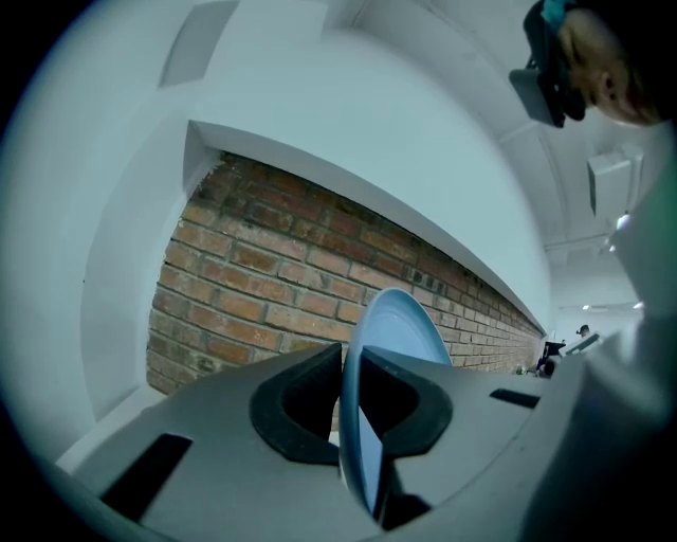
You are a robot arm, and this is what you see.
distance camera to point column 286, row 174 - 40.0 cm.
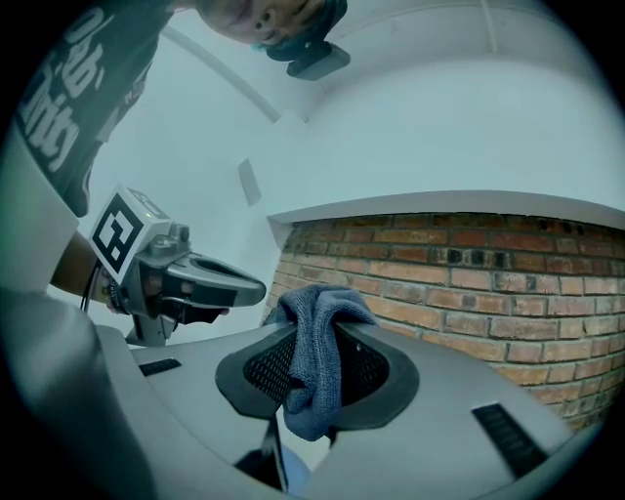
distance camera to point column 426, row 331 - 30.0 cm.
